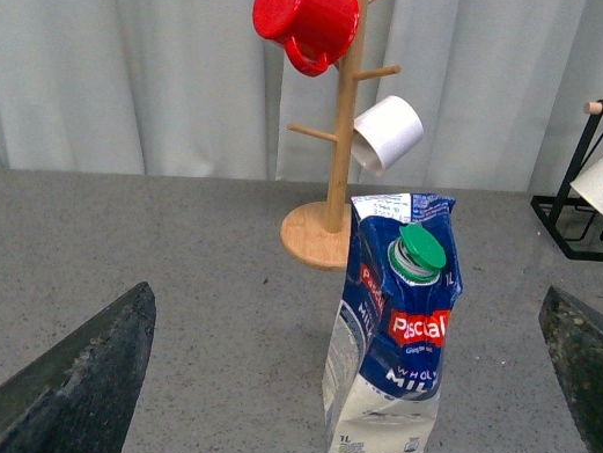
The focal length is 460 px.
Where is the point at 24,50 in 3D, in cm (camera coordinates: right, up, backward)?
(-35.6, 22.7, -58.5)

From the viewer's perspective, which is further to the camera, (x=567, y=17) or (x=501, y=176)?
(x=501, y=176)

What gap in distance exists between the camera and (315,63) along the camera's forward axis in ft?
1.339

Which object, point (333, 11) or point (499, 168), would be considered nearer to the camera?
point (333, 11)

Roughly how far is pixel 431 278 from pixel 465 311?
0.268 m

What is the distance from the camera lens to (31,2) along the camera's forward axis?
55.3 centimetres

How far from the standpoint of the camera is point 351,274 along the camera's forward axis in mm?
320

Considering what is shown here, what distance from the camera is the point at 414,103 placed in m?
0.620

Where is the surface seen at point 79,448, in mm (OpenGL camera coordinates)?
(-35, -35, -73)

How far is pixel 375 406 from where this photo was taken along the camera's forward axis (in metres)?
0.296

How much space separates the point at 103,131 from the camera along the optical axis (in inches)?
25.63

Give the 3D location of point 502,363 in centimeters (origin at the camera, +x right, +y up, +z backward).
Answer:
(19.2, -13.0, -44.2)

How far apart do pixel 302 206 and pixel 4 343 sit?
0.362m

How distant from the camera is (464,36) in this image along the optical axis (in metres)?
0.589

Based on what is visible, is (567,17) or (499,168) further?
(499,168)

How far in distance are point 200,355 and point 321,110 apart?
35.5 centimetres

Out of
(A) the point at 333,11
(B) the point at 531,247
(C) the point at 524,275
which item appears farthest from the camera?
(B) the point at 531,247

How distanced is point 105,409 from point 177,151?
24.74 inches

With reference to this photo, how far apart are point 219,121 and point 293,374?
1.232 ft

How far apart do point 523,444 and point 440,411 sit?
6.8 cm

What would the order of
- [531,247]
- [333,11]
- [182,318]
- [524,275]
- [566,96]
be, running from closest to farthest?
[333,11]
[182,318]
[524,275]
[531,247]
[566,96]

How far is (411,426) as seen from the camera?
0.329 meters

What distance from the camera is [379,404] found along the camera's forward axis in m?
0.294
